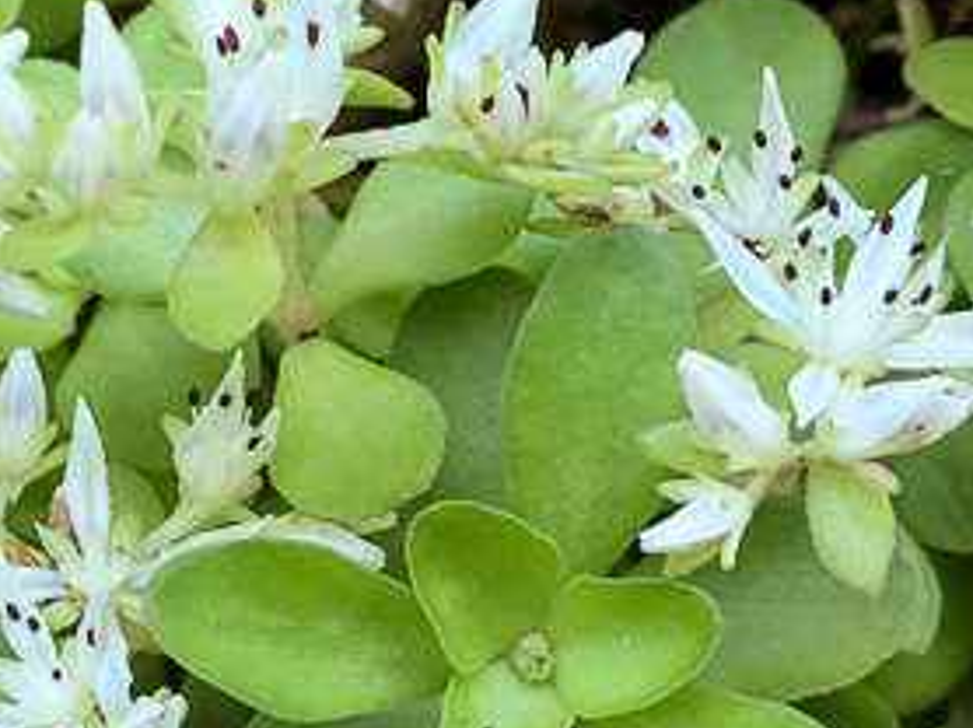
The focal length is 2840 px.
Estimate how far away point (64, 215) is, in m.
0.21
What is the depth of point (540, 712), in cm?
22.1
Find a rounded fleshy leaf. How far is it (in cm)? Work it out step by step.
Position in the image: (596, 393)
Edges: (568, 565), (624, 229)
Size in the image = √((624 - 568)² + (565 - 229)²) = 341 px
True size ≈ 2.7 cm
Depth = focal length · true size / size in the image = 2840 · 2.7 / 341 = 22.5 cm
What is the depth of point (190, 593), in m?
0.22
